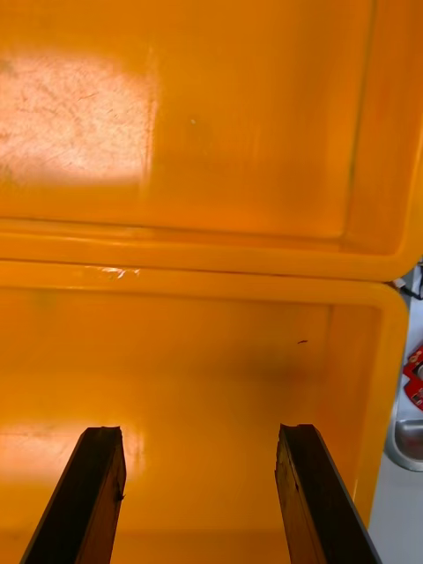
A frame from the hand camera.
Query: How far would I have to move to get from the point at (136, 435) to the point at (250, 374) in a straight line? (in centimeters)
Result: About 10.7 centimeters
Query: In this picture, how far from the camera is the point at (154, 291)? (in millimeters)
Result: About 200 millimeters
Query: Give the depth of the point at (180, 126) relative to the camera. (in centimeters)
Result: About 24.5 centimeters
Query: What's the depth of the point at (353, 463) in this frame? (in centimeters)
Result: About 23.6 centimeters
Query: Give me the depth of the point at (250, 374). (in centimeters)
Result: About 28.2 centimeters
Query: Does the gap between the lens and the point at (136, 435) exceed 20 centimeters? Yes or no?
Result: Yes
